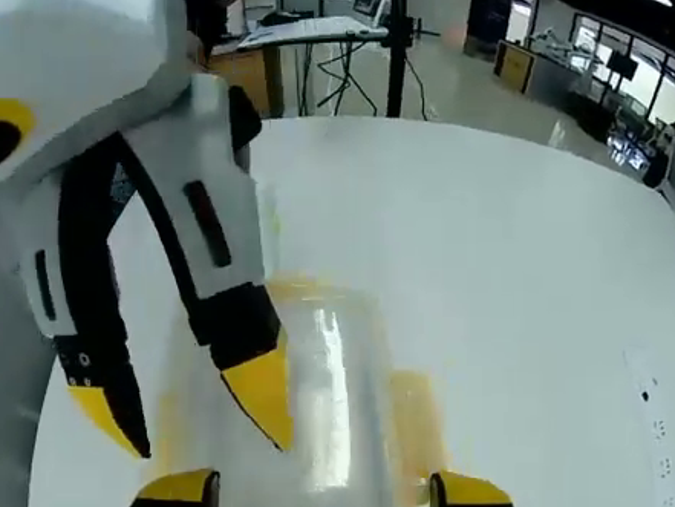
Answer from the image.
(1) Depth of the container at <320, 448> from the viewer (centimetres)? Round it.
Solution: Approx. 18 centimetres.
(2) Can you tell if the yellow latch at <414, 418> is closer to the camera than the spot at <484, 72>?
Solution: Yes.
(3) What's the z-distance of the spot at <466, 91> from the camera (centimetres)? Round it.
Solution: Approx. 328 centimetres.
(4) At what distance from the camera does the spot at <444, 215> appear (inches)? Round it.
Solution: Approx. 14 inches.
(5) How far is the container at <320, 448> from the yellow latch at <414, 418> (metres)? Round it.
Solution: Approx. 0.07 metres.
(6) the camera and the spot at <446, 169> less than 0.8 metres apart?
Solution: Yes.
